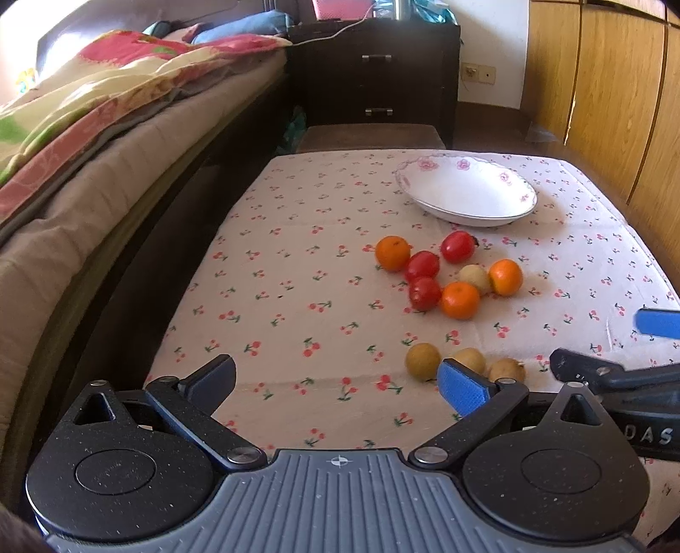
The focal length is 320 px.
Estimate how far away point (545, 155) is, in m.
1.07
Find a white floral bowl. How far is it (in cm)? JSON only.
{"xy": [468, 191], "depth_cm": 39.5}
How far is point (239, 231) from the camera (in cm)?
35.6
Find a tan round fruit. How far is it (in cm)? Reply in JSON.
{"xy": [423, 357], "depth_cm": 21.4}
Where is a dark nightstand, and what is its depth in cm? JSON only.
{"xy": [383, 69], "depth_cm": 85.2}
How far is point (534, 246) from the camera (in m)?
0.32
